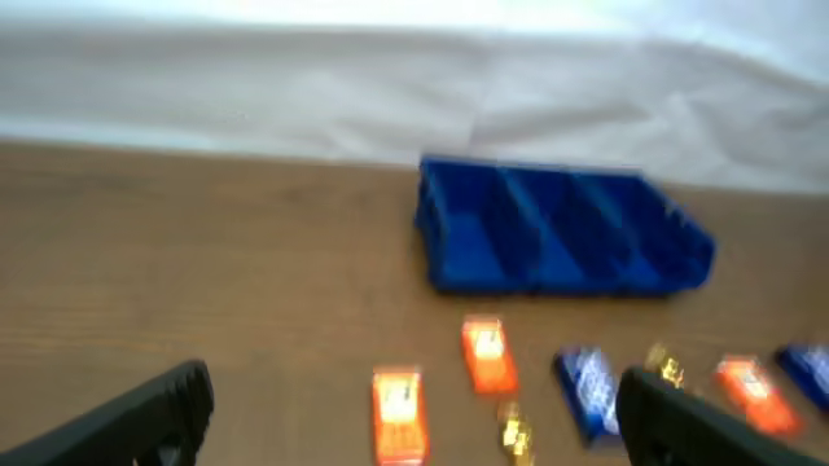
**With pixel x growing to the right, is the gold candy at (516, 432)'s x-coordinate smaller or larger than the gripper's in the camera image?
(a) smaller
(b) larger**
(b) larger

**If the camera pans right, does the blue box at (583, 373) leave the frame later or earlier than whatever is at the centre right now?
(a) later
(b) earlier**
(a) later

